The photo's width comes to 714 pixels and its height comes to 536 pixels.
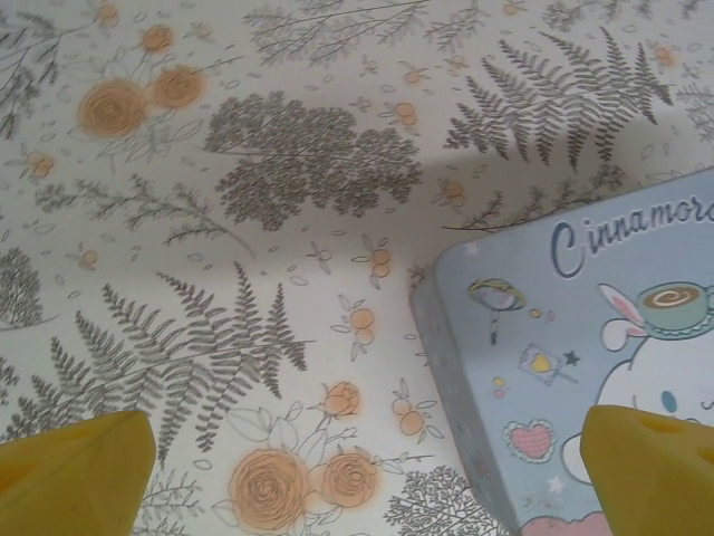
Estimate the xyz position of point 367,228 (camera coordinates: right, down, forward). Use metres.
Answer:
(0.004, -0.023, 0.254)

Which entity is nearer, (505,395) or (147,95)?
(505,395)

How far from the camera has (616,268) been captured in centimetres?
17.5

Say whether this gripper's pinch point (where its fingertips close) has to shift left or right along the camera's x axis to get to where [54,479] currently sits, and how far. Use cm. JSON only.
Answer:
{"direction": "left", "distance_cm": 4.9}

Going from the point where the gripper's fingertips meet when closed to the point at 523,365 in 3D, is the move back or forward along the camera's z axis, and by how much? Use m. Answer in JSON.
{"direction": "forward", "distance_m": 0.072}

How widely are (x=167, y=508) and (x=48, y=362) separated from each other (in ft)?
0.328

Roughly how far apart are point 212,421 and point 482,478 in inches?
5.37

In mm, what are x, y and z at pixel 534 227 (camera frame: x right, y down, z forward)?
(71, -17, 177)

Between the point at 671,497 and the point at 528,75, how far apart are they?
275 millimetres

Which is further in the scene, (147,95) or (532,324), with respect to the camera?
(147,95)

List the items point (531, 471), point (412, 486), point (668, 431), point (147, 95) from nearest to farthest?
point (668, 431) < point (531, 471) < point (412, 486) < point (147, 95)

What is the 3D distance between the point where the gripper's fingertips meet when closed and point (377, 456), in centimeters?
14.7

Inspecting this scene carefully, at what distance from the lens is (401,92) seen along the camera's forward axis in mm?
276

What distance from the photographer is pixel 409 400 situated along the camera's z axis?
9.16 inches

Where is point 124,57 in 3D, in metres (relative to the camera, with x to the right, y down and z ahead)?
(-0.150, -0.134, 0.273)

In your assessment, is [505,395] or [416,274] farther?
[416,274]

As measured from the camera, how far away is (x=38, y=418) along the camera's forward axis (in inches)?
8.76

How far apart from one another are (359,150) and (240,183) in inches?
2.93

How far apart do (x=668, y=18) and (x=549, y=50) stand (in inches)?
3.62

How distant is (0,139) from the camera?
25.7cm

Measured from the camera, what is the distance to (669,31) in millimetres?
296

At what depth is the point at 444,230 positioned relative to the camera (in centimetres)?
25.6

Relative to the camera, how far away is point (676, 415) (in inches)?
6.39

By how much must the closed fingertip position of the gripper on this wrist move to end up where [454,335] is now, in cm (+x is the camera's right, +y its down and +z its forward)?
(3.5, -0.8, 7.5)

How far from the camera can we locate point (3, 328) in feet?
0.761

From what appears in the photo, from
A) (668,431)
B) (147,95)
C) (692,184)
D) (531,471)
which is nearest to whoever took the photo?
(668,431)

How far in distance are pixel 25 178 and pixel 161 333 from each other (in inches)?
4.95
